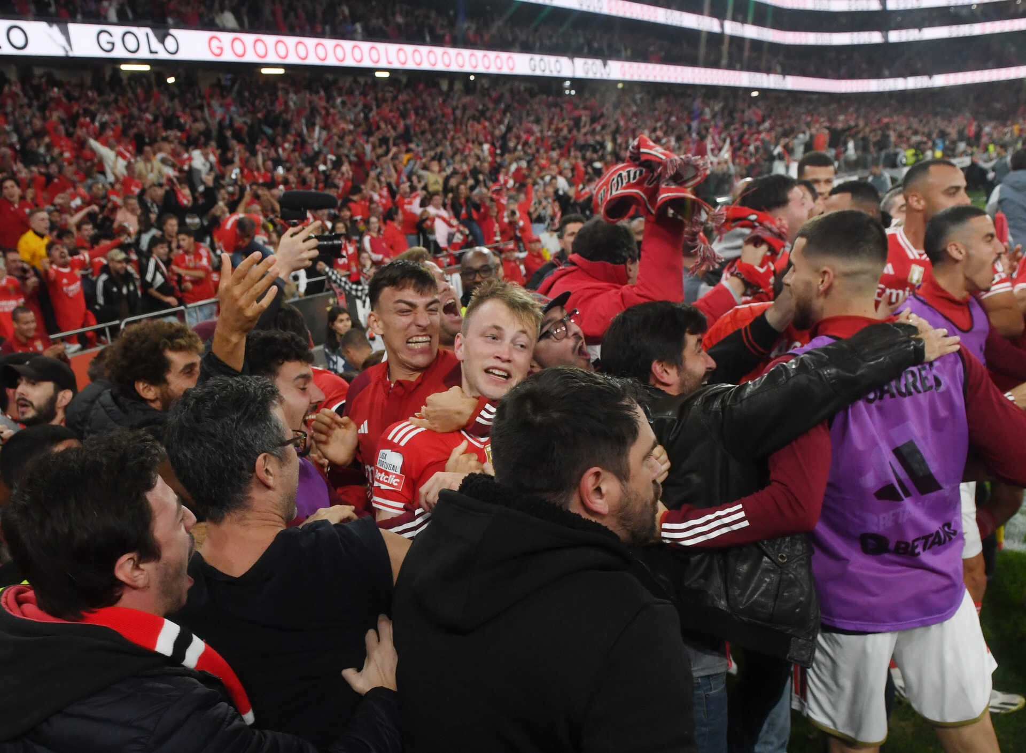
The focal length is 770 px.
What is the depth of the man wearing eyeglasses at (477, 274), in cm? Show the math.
Opposite edges: (466, 251), (466, 306)
True size ≈ 35.9 cm
Size in the image = 306 − 251 = 55 px
Depth = focal length × true size / size in the image = 770 × 35.9 / 55 = 502.6 cm
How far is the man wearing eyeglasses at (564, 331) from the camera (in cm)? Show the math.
Opposite edges: (565, 291), (565, 366)
True size ≈ 25.4 cm
Size in the image = 366 − 291 = 75 px
Depth = focal length × true size / size in the image = 770 × 25.4 / 75 = 260.8 cm
